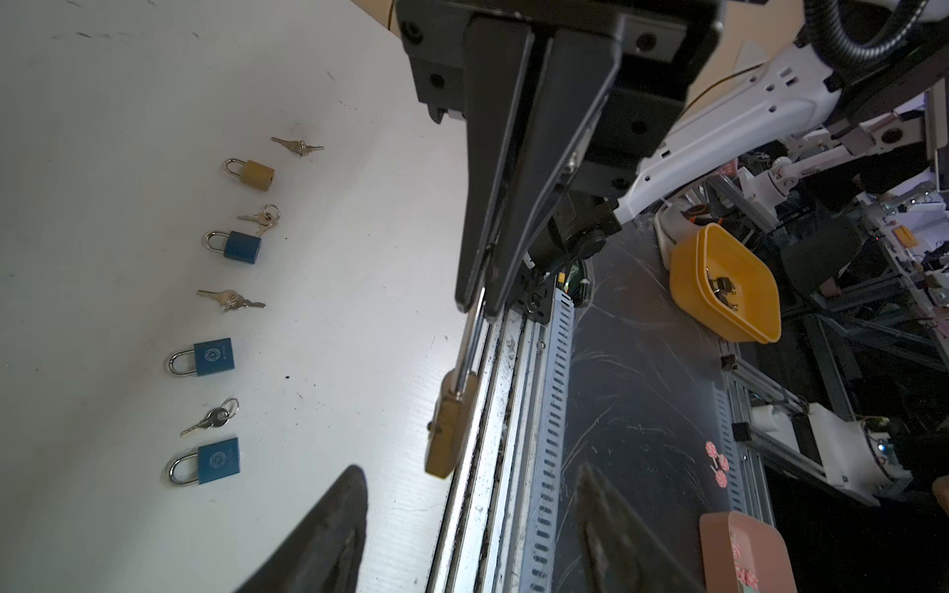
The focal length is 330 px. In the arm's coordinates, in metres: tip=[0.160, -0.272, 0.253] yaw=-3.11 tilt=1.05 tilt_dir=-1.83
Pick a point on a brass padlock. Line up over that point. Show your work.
Brass padlock: pixel (445, 431)
Going straight down, the gripper lands at: (450, 489)
Error right in the picture: about -0.006 m
Error up in the picture: about 0.015 m
Picture right, in the arm's axes = (cos(yaw), sin(yaw)) = (cos(-3.11), sin(-3.11)) = (-1.000, -0.032)
Picture up, in the arm's axes = (-sin(yaw), cos(yaw)) = (0.032, -1.000)
Move = error right * picture right + error up * picture up = -0.006 * (-1.000, -0.032) + 0.015 * (0.032, -1.000) = (0.006, -0.015) m
Target = tip + move = (0.160, -0.272) + (0.006, -0.015) = (0.166, -0.287) m
Distance to move = sqrt(0.006^2 + (-0.015)^2) = 0.016 m
Lined up already (within 0.02 m)? 0.016 < 0.02, so yes
